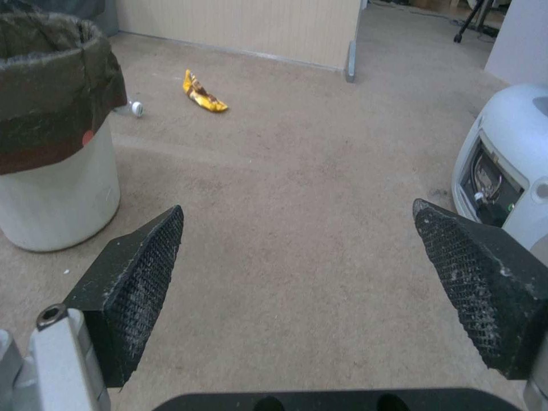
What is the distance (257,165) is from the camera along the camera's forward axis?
31.24 inches

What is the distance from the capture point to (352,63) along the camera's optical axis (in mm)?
1368

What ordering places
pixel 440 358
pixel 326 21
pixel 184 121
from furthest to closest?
1. pixel 326 21
2. pixel 184 121
3. pixel 440 358

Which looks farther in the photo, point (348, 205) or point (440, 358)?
point (348, 205)

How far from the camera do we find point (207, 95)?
101.9cm

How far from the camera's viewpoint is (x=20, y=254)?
50.6 centimetres

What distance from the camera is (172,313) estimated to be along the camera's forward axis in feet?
1.524

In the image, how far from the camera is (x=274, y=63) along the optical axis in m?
1.408

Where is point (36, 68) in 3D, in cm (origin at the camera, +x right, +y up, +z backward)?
(-31.1, 13.2, -36.1)

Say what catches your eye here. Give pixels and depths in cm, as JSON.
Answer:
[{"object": "bin", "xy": [54, 136], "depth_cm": 40.0}]

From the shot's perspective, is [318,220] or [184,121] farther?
[184,121]

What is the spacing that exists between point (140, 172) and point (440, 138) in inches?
41.14

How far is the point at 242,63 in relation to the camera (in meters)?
1.367

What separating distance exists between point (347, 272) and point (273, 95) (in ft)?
2.410

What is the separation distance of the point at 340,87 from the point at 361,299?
0.940 metres

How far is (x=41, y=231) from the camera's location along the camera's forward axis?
47.1 cm

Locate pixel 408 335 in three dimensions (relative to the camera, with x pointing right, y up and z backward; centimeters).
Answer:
(23.6, -17.4, -48.6)

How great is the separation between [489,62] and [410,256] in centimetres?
154.3
